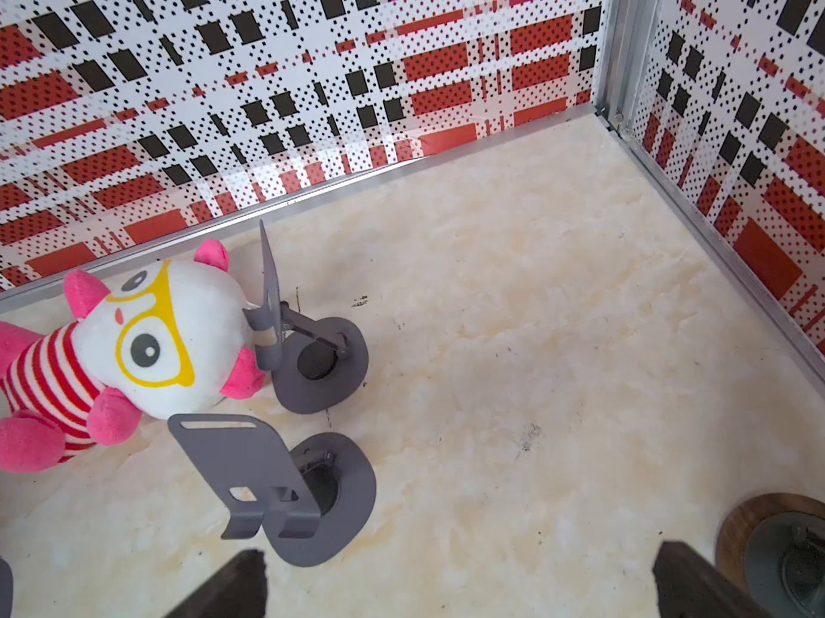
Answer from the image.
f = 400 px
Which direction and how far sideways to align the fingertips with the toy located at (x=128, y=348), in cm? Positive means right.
-22.9
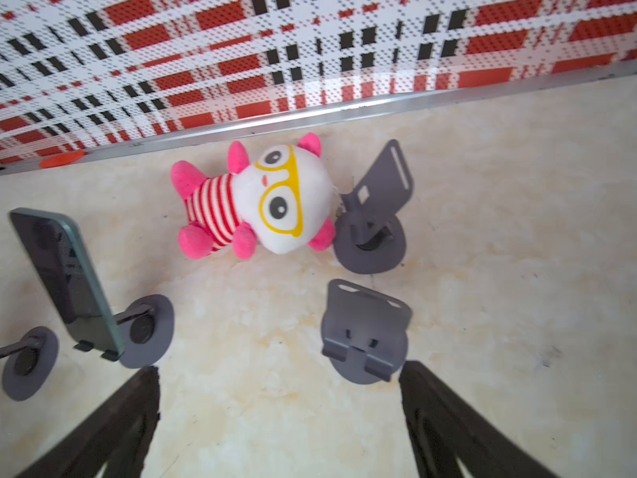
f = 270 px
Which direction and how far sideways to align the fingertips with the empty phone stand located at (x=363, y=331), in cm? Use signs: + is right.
6.8
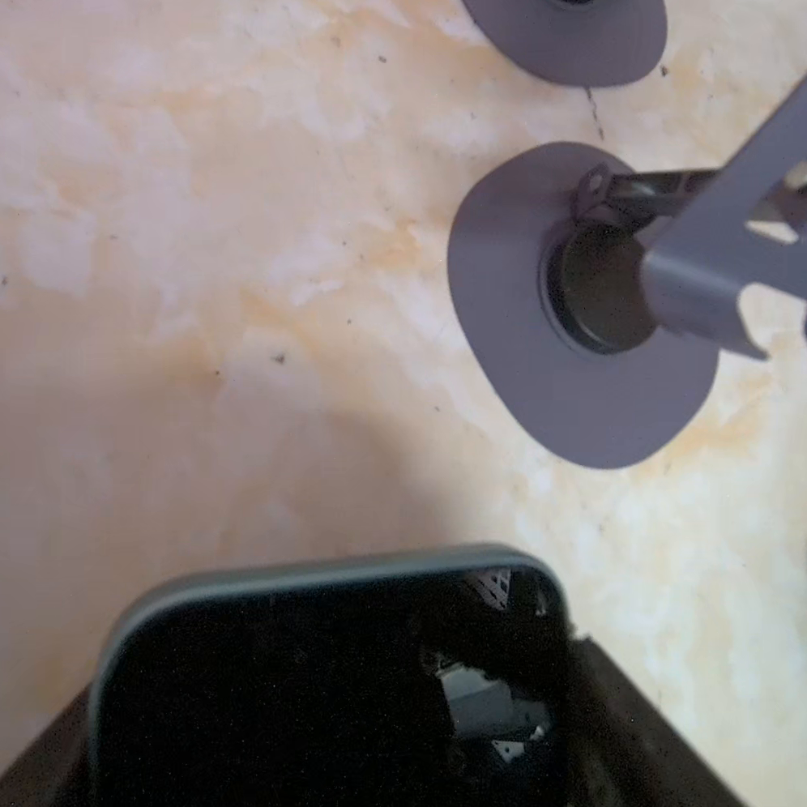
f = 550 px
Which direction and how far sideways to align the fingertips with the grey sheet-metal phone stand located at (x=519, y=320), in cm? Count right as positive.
4.3
